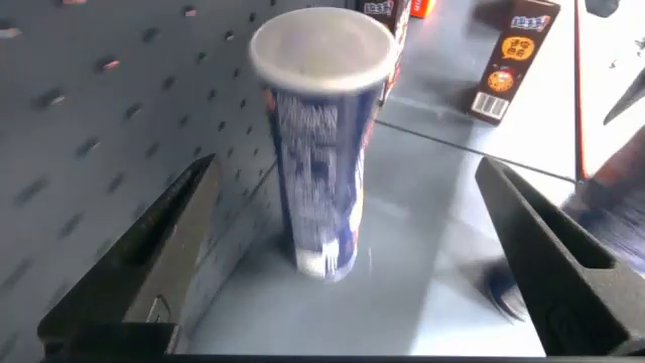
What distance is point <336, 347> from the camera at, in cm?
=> About 25.9 cm
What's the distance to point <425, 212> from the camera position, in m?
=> About 0.333 m
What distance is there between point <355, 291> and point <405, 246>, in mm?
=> About 65 mm
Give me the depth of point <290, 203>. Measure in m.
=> About 0.201 m
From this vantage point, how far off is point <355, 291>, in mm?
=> About 286 mm
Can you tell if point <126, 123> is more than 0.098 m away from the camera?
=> Yes
